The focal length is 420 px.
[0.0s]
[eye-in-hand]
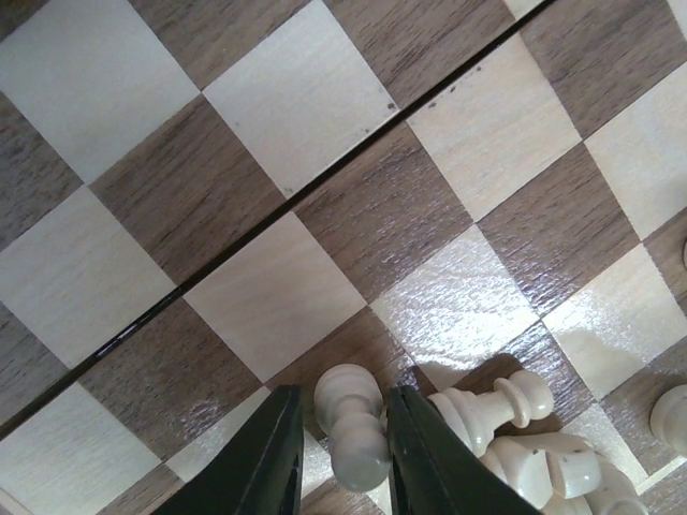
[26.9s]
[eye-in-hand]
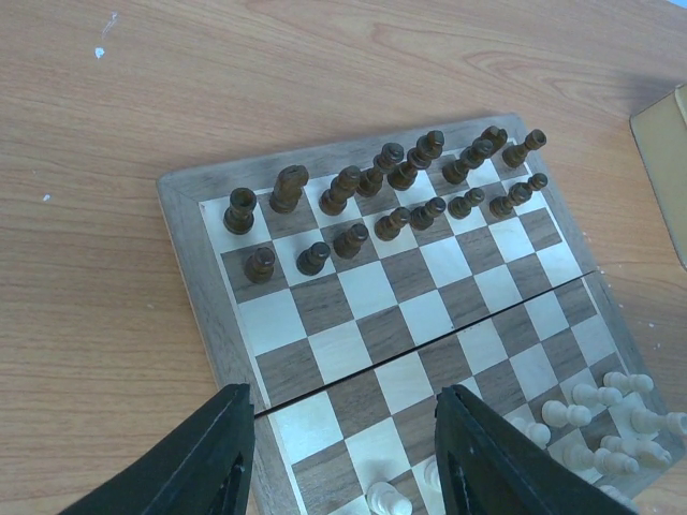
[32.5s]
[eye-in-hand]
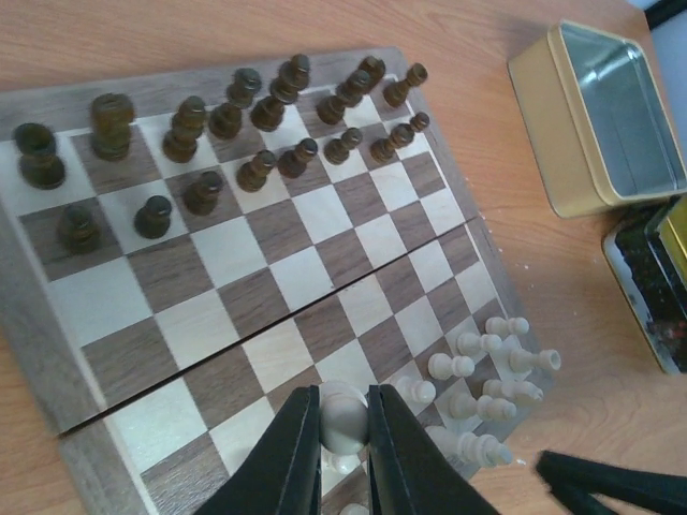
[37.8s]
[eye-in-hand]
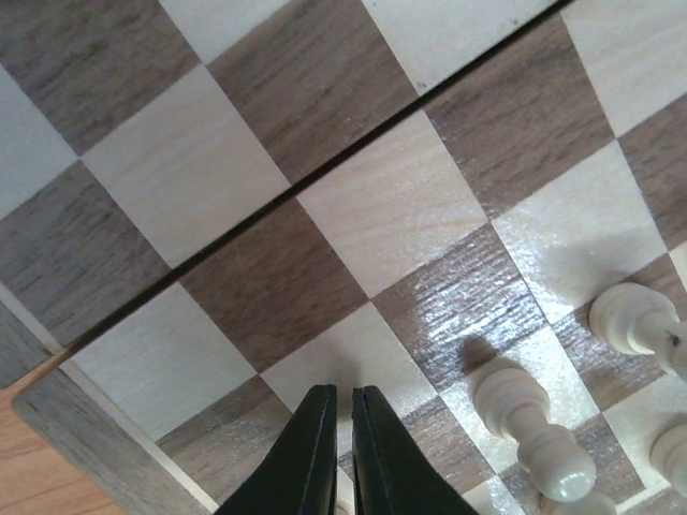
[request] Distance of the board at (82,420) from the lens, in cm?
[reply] 9.6 cm
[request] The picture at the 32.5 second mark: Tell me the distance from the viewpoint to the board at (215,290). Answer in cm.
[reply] 20.5 cm
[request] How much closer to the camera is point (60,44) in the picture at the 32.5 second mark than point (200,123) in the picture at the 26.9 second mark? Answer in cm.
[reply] 6.3 cm
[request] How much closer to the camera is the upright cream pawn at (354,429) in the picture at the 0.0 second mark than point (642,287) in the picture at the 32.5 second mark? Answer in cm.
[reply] 35.1 cm
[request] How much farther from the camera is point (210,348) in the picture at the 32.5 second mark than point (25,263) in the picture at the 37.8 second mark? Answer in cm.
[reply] 11.1 cm
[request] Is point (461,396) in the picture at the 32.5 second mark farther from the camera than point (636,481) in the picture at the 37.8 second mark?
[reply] Yes
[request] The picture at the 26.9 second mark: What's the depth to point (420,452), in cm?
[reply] 23.5 cm
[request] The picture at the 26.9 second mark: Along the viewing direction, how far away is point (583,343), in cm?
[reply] 29.6 cm
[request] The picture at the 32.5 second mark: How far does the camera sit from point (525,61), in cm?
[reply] 41.6 cm
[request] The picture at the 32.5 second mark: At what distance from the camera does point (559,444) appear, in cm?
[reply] 34.5 cm
